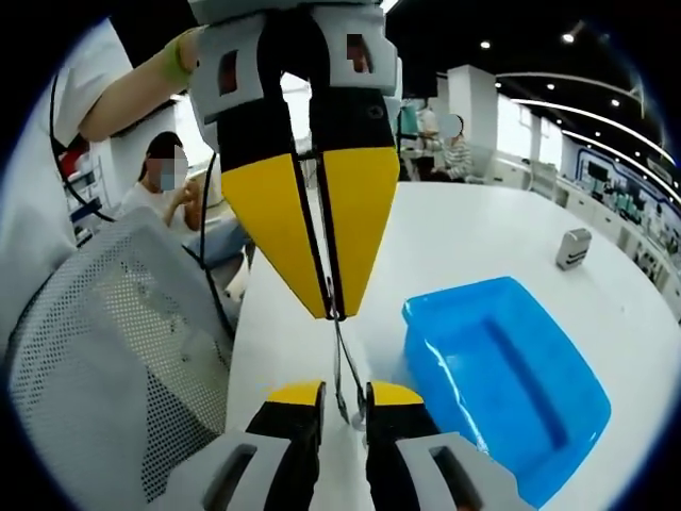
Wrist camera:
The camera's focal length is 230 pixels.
Q1. I want the depth gap: how far behind pixel (365, 355) is pixel (402, 295)? Roughly is fine. Reply in plain English.
A1. 6 cm behind.

Q2. Which one is closer to the lens, pixel (415, 176) or the blue container, in this image? Reply in plain English.
A2. Going with the blue container.

